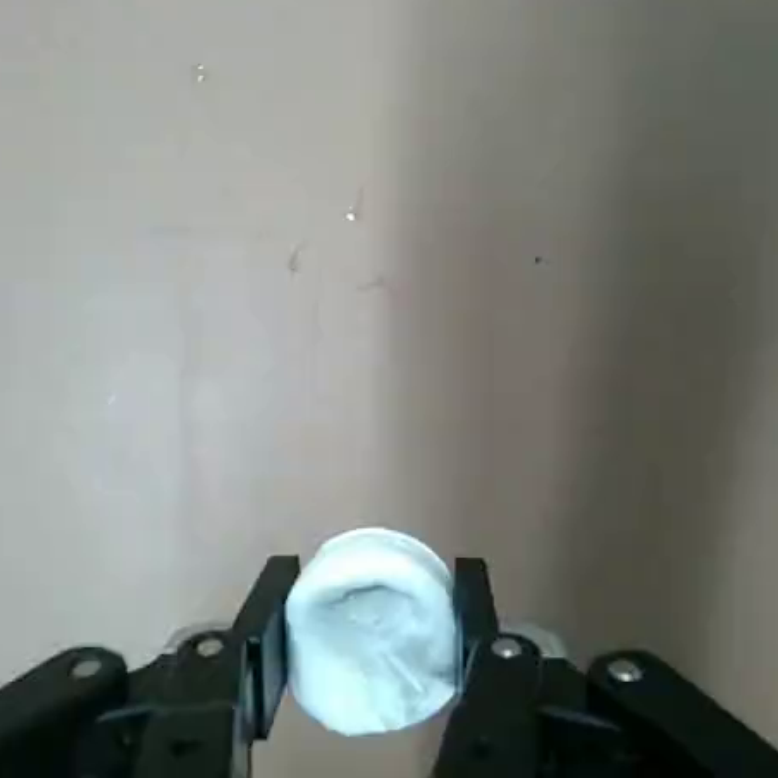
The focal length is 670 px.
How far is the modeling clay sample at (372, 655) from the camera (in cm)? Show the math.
True size ≈ 4.2 cm
Endpoints: (368, 529), (375, 734)
Size in the image = sqrt((375 - 368)^2 + (734 - 529)^2) = 205 px
Depth = focal length * true size / size in the image = 670 * 4.2 / 205 = 13.7 cm
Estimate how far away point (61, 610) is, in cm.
37.5
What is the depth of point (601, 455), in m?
0.361
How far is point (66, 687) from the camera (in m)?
0.097
